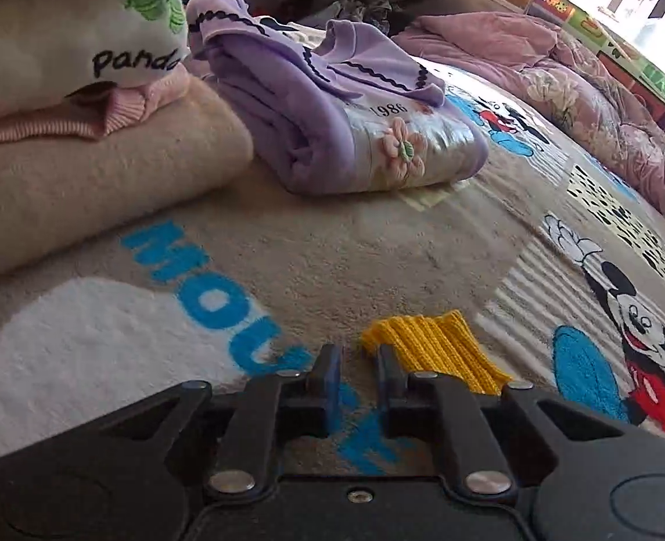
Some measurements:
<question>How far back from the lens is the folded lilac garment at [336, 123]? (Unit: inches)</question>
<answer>Estimated at 9.3in.</answer>
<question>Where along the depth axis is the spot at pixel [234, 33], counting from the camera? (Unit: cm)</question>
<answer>Looks like 25.3cm.</answer>
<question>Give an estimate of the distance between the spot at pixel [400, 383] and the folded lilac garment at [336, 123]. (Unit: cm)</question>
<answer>About 17.2cm, straight-line.</answer>
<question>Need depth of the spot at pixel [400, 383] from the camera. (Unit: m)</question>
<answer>0.106m or so.</answer>
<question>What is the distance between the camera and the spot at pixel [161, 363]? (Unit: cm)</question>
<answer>Approximately 14.7cm.</answer>
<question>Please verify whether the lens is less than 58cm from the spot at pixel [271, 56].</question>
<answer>yes</answer>
